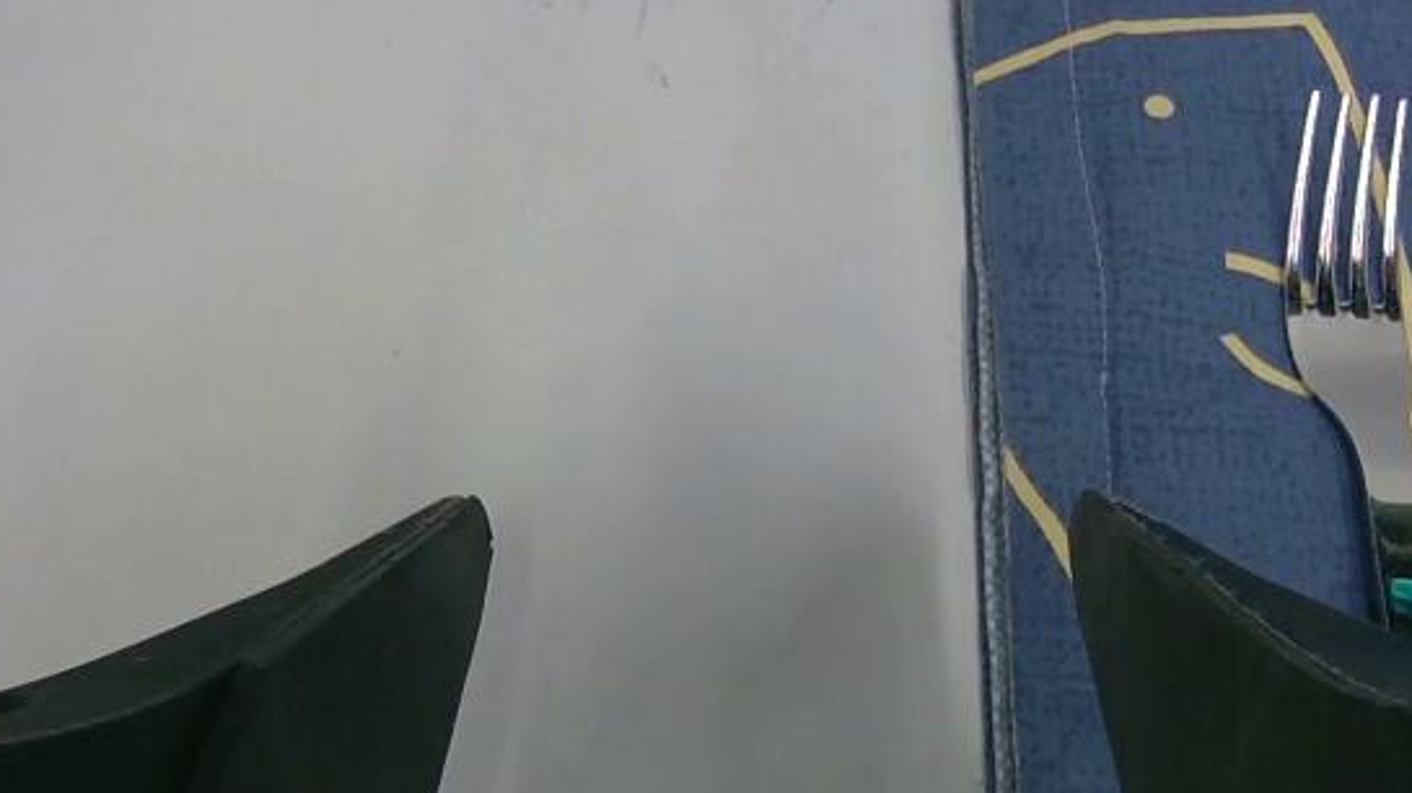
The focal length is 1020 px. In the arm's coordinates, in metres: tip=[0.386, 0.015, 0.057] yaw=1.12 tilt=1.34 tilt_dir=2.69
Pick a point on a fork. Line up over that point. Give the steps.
Fork: pixel (1364, 288)
Where the gripper would land: (772, 595)
Gap right in the image: about 0.122 m
Gap up in the image: about 0.063 m
Image right, in the arm's axes = (cos(yaw), sin(yaw)) = (cos(1.12), sin(1.12)) = (0.436, 0.900)
Image up, in the arm's axes = (-sin(yaw), cos(yaw)) = (-0.900, 0.436)
Move = gap right * image right + gap up * image up = 0.122 * (0.436, 0.900) + 0.063 * (-0.900, 0.436) = (-0.004, 0.137) m
New position = tip + move = (0.386, 0.015) + (-0.004, 0.137) = (0.382, 0.152) m
Length of the move = sqrt((-0.004)^2 + 0.137^2) = 0.137 m
Lined up already (within 0.02 m)? 0.137 >= 0.02, so no
